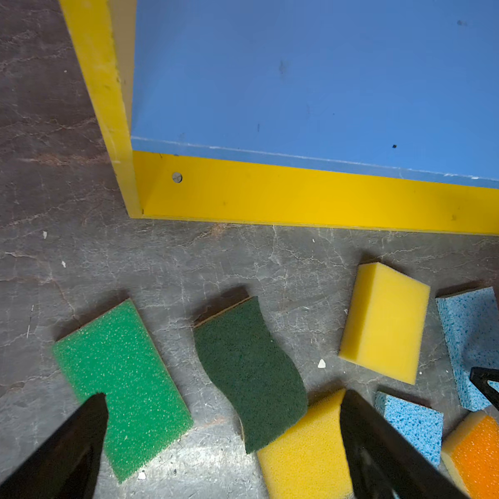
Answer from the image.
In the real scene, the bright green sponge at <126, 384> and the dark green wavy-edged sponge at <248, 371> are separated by 0.10m, point to point.
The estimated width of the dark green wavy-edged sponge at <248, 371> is 0.07m.
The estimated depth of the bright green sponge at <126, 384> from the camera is 0.23m.
